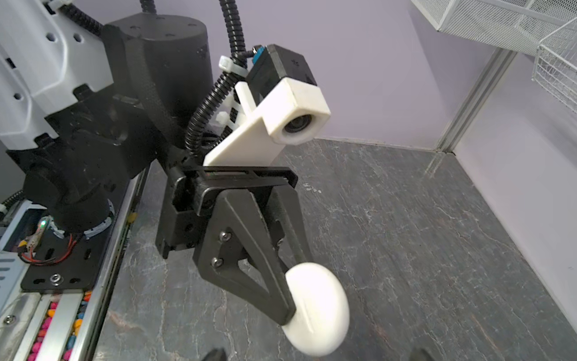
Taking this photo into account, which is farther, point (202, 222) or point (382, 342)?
point (382, 342)

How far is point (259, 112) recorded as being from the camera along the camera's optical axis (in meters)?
0.18

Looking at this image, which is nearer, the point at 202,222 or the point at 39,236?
the point at 202,222

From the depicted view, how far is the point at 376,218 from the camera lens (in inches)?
21.58

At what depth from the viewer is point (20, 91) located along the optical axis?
11.13 inches

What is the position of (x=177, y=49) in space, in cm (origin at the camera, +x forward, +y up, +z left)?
(21.7, 8.3, 7.4)

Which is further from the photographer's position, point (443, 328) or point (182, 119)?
point (443, 328)

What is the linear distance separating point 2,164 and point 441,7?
27.41 inches

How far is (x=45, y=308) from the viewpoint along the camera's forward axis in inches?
14.19

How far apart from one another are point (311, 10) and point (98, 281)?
0.53 meters

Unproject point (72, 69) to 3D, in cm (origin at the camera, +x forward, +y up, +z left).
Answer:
(26.6, 8.4, 17.3)

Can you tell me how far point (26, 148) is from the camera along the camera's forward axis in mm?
311

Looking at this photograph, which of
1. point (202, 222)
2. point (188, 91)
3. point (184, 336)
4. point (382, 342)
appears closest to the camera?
point (202, 222)

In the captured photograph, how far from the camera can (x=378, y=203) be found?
578 millimetres

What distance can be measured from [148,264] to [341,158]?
420 millimetres

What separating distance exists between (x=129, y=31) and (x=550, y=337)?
657 mm

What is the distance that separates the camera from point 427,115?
2.448 feet

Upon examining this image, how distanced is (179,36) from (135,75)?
0.128ft

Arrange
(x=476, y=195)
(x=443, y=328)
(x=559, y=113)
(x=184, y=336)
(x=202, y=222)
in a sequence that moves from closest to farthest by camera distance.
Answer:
(x=202, y=222), (x=184, y=336), (x=443, y=328), (x=559, y=113), (x=476, y=195)

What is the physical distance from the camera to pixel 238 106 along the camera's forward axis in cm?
20.9

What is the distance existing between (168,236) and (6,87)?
0.21 m

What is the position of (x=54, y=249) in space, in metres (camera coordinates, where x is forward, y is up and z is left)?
(0.399, -0.082, 0.288)

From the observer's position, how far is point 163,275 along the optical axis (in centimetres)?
40.6
